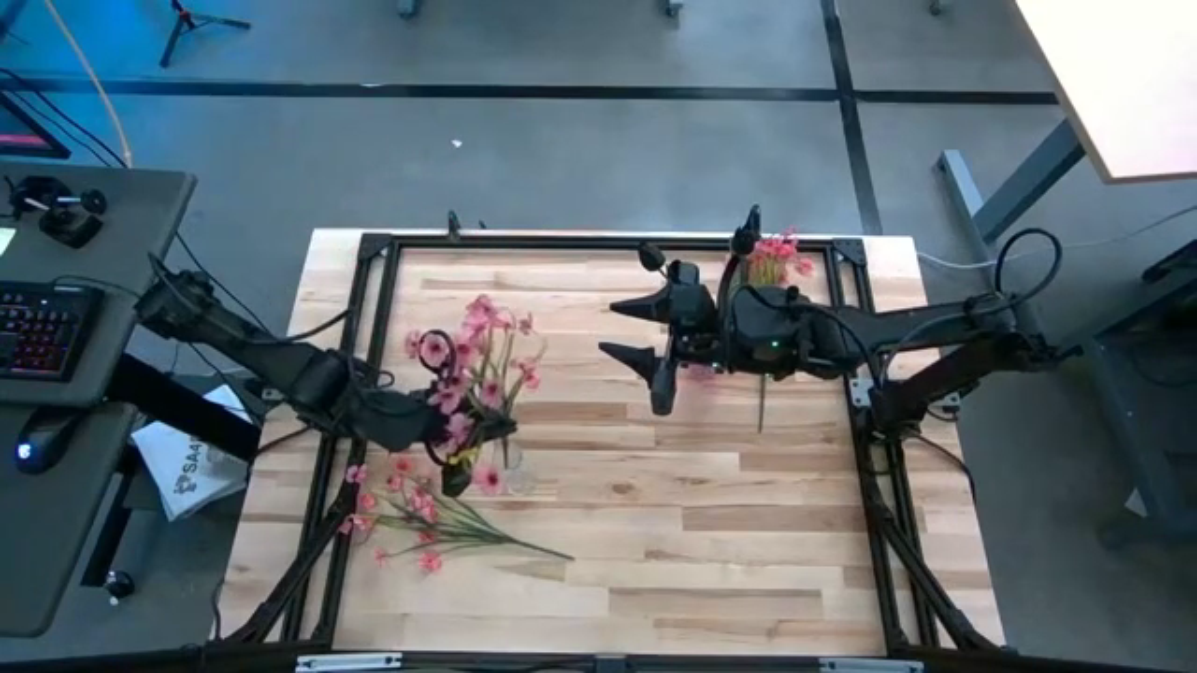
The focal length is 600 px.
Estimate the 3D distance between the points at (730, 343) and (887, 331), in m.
0.168
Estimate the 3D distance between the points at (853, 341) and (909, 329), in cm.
6.4
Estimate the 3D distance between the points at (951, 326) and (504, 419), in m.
0.535
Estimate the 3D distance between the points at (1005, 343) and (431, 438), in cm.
66.0
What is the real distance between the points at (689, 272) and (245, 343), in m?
0.510
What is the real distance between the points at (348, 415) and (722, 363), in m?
0.414
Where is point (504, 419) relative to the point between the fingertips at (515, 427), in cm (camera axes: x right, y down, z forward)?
-1.3, -1.2, -1.3
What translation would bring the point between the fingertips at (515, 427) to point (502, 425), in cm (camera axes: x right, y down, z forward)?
-1.4, -0.5, -2.0
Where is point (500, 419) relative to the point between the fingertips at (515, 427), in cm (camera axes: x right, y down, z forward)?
-1.7, -1.2, -1.7
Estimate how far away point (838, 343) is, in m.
0.632
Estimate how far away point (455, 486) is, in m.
0.687
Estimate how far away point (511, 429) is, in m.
0.783
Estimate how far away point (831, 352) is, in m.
0.628
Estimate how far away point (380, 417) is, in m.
0.615
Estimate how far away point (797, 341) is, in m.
0.619
